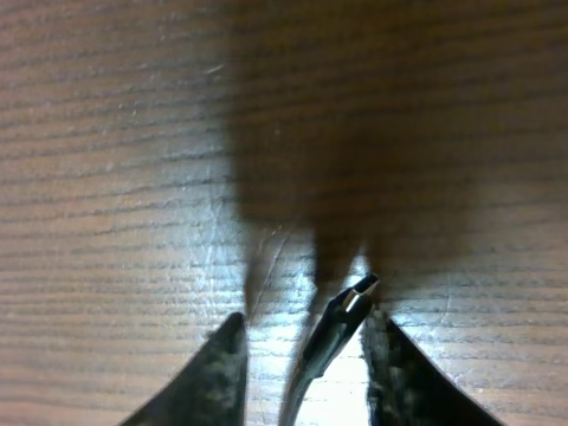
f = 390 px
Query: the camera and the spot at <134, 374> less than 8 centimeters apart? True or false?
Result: false
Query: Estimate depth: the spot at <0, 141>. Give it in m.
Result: 0.095 meters
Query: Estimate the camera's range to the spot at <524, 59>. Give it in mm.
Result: 70 millimeters
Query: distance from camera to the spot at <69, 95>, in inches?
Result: 3.4 inches
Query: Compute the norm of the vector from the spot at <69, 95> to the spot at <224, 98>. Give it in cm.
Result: 3.6 centimeters
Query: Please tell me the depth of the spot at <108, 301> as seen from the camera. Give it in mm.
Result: 112 millimeters
